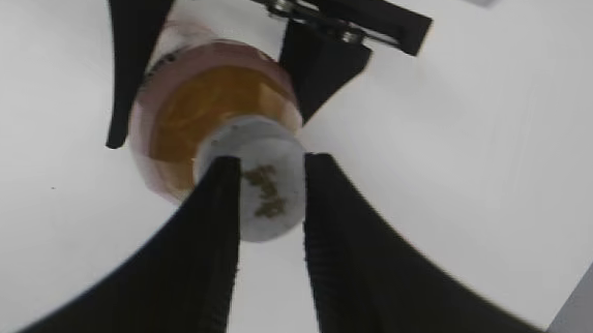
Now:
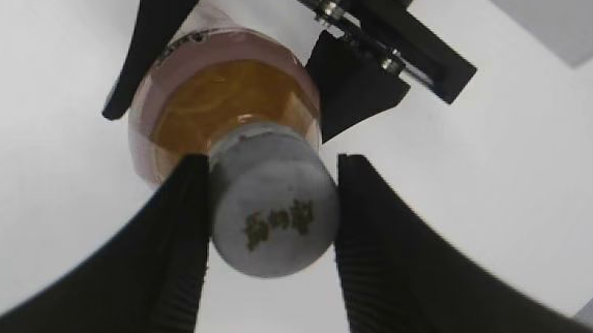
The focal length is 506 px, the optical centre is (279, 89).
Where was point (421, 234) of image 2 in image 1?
on the gripper
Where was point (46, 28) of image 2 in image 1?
[38, 71]
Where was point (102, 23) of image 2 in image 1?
[89, 56]
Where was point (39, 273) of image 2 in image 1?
hidden
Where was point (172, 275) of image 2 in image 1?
on the gripper
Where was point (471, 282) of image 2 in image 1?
on the gripper
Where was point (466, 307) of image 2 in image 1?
on the gripper
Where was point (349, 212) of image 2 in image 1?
on the gripper
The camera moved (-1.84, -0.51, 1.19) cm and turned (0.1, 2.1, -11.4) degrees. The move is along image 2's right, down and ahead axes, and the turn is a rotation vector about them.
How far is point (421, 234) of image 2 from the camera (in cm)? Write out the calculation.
Same point in image 1: it moves with the camera, so can't triangulate
Estimated depth ≈ 8.4 cm
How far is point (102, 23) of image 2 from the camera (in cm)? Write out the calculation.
Same point in image 1: (89, 56)
Lens distortion: small
With the camera's turn undone = (89, 56) rotated by (-0.1, -2.1, 11.4) degrees = (78, 17)
Parallax in x = 78 - 102 = -24 px
Pixels from centre = 78 - 279 = -201 px
Depth = (focal length × move right - pixels from centre × move ahead) / parallax = (506 × (-1.84) - (-201) × 1.19) / (-24) = (-931.04 - (-239.19)) / (-24) = -691.85 / (-24) = 28.8 cm
